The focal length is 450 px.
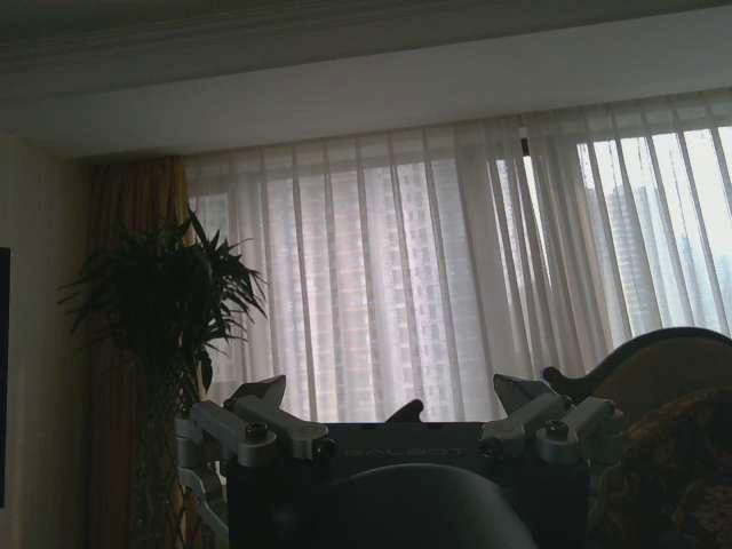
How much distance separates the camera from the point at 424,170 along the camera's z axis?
252.5 centimetres

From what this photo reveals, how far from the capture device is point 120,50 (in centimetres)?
175.1

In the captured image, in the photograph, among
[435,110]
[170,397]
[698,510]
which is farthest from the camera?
[435,110]

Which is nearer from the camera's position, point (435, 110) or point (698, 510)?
point (698, 510)

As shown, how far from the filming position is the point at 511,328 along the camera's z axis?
2.357m

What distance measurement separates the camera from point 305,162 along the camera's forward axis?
2.580 metres

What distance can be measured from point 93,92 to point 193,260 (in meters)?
0.829

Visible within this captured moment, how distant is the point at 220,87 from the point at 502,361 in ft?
6.063

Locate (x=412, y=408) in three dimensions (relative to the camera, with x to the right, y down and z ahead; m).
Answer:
(0.178, 0.509, 1.765)

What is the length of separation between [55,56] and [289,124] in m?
0.971

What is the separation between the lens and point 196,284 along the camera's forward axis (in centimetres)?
168.8

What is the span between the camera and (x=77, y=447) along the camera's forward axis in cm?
220.4

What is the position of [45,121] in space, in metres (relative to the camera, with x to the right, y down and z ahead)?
(-1.386, -0.678, 1.923)

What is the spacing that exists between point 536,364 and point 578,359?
0.215 m

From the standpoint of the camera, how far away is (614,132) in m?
2.509

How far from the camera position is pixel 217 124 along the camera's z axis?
2140mm

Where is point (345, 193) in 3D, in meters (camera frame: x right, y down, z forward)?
(-0.118, -0.481, 2.533)

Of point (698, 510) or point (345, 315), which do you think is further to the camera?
point (345, 315)

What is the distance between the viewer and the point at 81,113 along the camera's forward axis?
1894 millimetres

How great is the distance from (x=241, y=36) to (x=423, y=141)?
45.97 inches

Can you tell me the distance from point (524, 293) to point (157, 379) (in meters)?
1.795

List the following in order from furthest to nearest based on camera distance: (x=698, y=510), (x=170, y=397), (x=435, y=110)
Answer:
1. (x=435, y=110)
2. (x=170, y=397)
3. (x=698, y=510)

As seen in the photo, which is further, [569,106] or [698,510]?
[569,106]
